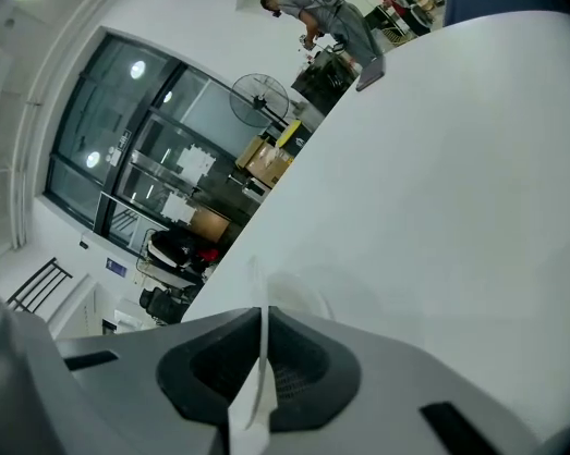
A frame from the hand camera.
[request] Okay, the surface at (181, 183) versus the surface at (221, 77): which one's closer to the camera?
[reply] the surface at (221, 77)
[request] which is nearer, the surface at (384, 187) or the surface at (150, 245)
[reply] the surface at (384, 187)
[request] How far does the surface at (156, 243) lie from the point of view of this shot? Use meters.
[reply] about 2.15 meters
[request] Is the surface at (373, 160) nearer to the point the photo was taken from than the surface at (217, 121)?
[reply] yes
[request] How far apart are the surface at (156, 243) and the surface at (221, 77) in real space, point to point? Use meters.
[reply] about 2.76 meters
